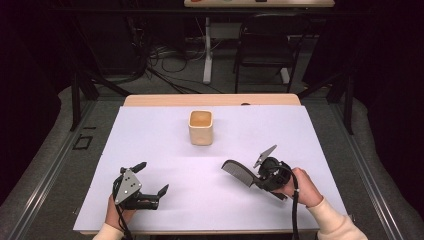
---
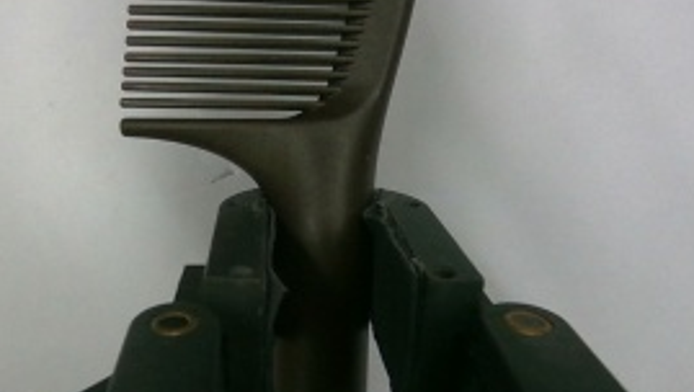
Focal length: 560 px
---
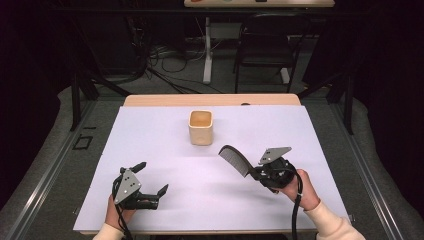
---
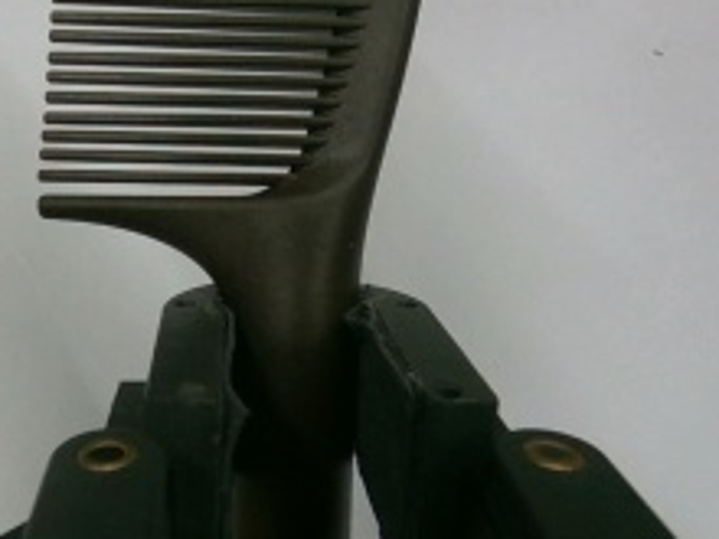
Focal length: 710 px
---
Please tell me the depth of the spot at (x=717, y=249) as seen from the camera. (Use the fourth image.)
22.6 centimetres
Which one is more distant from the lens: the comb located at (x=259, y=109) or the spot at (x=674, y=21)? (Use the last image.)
the spot at (x=674, y=21)
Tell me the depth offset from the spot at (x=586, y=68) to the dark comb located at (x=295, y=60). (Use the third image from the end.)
-5.7 centimetres
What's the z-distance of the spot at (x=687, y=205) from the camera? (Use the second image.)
15.4 centimetres
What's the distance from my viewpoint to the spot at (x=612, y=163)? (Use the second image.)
15.2 centimetres
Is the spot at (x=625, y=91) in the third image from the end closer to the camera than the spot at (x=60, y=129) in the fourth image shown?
no
